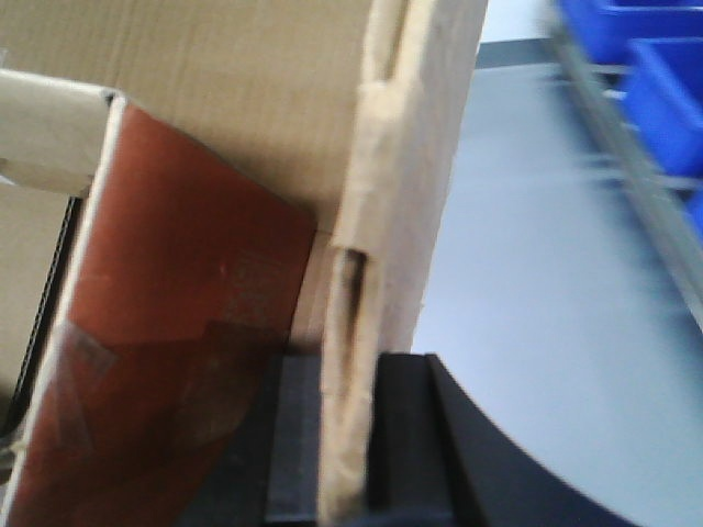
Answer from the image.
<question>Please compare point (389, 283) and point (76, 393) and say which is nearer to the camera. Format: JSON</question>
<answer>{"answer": "point (389, 283)"}</answer>
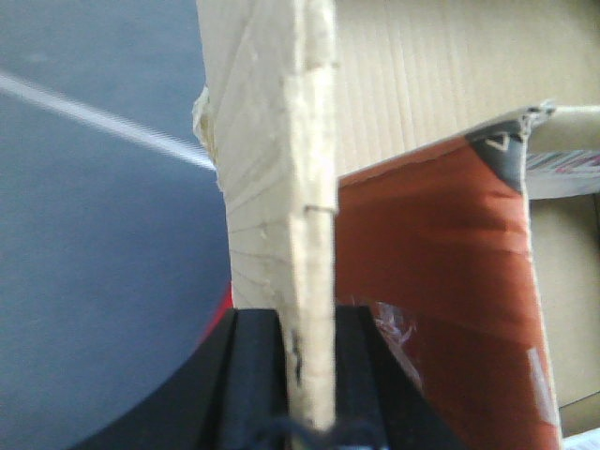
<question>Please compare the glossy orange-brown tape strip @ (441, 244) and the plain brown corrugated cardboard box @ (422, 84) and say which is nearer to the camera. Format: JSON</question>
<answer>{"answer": "glossy orange-brown tape strip"}</answer>
